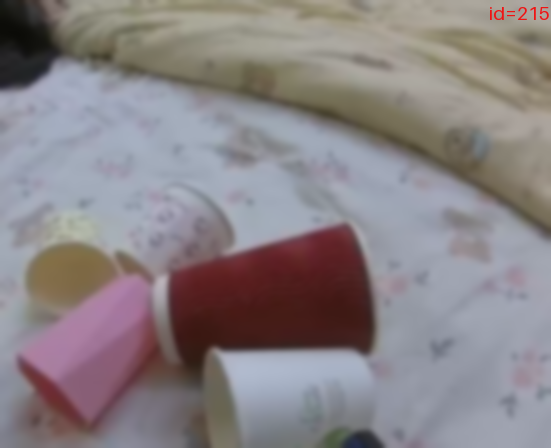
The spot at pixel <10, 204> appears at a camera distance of 427 millimetres.
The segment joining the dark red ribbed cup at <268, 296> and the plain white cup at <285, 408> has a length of 70 millimetres.
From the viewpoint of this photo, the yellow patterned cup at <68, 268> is 286 millimetres away.
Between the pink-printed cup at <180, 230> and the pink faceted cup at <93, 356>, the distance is 114 millimetres.
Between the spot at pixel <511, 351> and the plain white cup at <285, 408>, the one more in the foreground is the plain white cup at <285, 408>.
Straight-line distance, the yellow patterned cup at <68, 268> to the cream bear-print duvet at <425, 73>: 469 millimetres.
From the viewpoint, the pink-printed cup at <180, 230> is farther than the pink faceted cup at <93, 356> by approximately 82 millimetres.
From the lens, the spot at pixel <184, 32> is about 644 millimetres away.
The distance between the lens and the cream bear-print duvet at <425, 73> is 507 millimetres.
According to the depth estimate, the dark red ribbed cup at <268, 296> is 241 millimetres from the camera.
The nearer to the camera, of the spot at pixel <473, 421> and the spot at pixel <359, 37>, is the spot at pixel <473, 421>.
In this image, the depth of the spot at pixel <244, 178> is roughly 453 millimetres.
